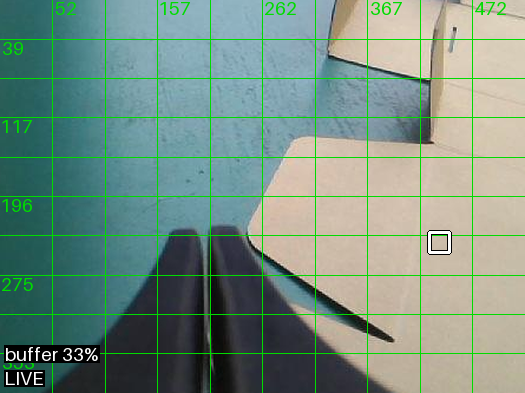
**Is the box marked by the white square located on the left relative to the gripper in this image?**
No

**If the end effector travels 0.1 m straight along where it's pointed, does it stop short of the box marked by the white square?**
Yes

